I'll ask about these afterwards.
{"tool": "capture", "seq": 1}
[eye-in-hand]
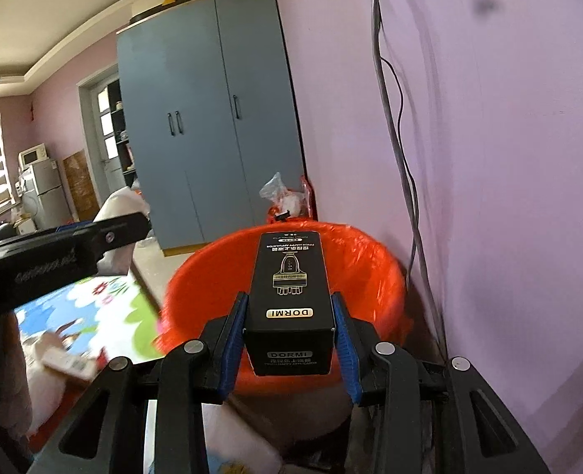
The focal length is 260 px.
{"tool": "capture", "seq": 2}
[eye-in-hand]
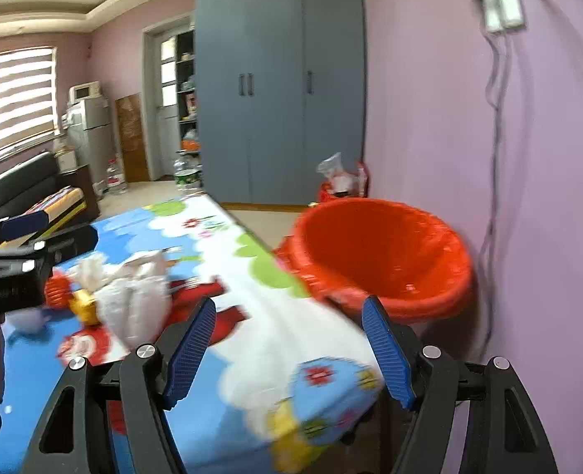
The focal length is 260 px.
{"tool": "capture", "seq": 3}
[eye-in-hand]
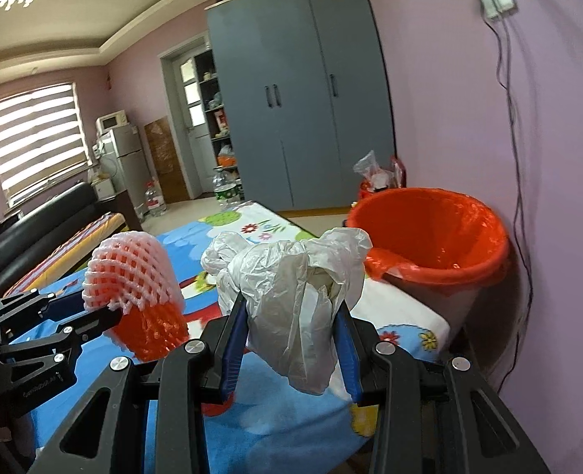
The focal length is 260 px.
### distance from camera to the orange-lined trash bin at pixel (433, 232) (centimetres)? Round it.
46 centimetres.

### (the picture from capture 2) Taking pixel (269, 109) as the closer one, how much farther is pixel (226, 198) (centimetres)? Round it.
38 centimetres.

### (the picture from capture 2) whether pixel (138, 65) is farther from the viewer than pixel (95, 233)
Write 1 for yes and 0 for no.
1

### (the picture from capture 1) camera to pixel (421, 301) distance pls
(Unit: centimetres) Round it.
24 centimetres.

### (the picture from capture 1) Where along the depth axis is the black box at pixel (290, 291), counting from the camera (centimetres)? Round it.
12 centimetres.

